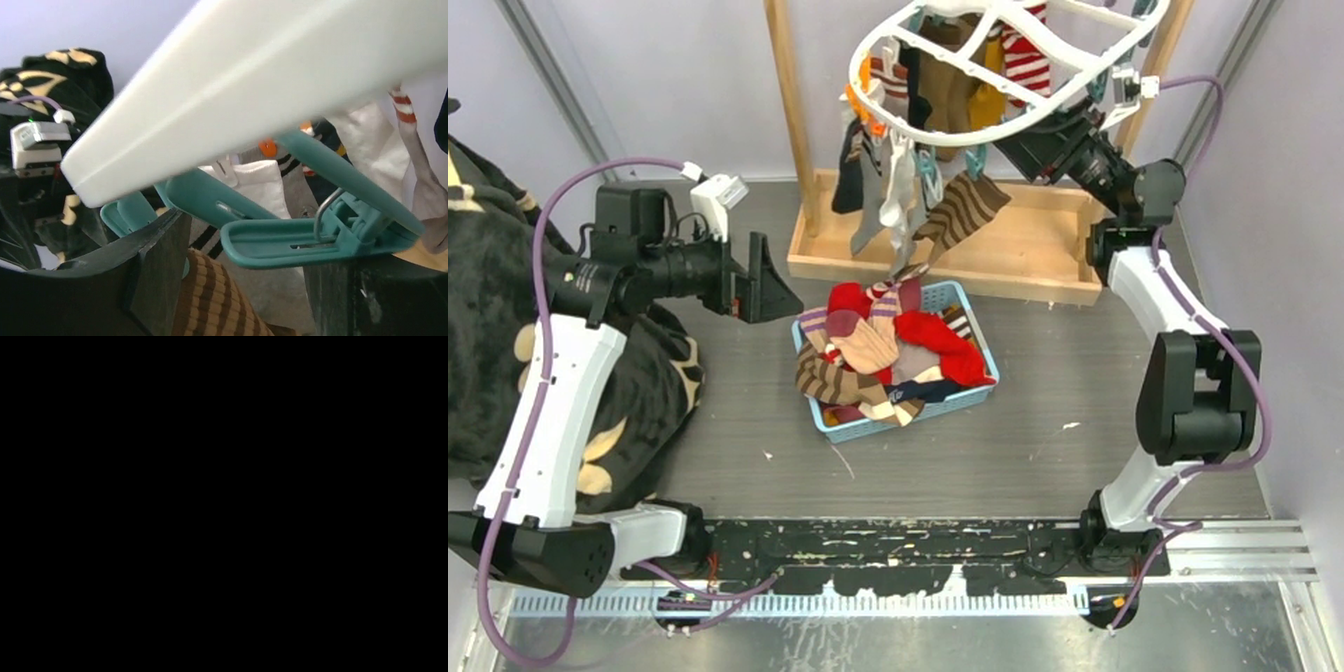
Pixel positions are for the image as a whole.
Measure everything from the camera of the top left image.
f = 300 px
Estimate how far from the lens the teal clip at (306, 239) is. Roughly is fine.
~96mm
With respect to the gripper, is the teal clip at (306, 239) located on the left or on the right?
right
